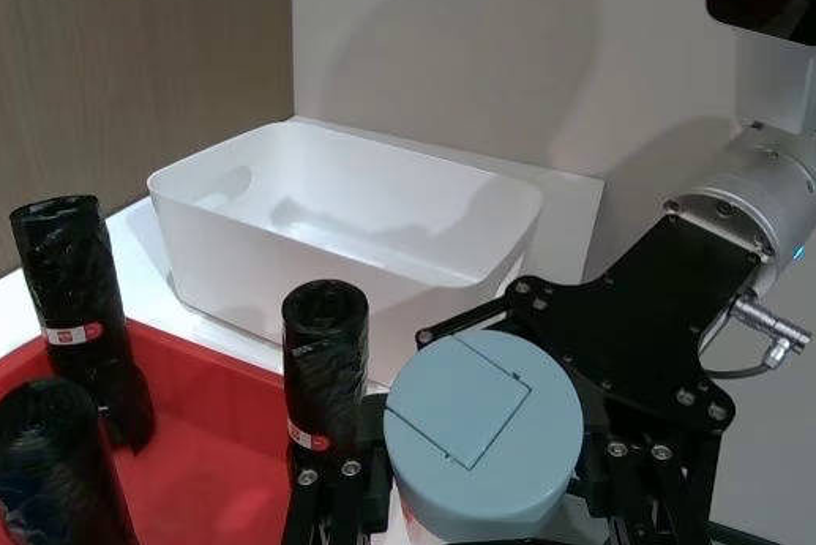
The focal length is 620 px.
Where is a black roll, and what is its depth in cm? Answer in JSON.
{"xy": [63, 244], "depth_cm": 34.0}
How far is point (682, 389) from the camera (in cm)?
20.0
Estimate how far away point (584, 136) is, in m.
0.858
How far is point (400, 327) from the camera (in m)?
0.447
